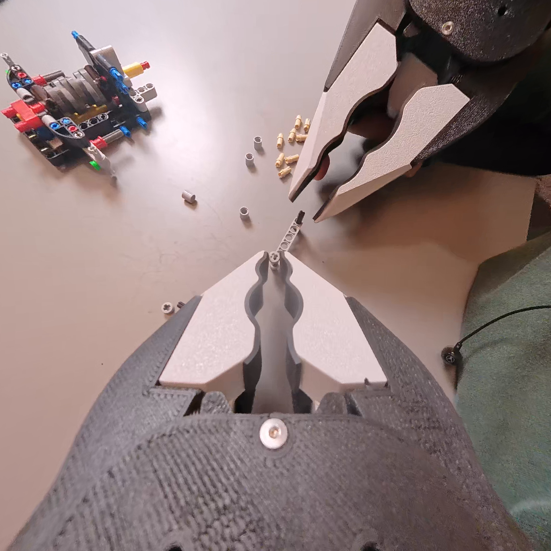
shallower of pixel (225, 177) and pixel (230, 459)	Pixel (230, 459)
pixel (439, 369) observed depth	17 centimetres
est. distance pixel (134, 114) to pixel (439, 369)	32 centimetres
estimated 3D distance, pixel (340, 207) to pixel (225, 177)	10 centimetres
closer to viewer pixel (369, 13) vs pixel (177, 144)	Pixel (369, 13)
pixel (340, 207) camera depth	16 centimetres
pixel (134, 114) depth	20 centimetres
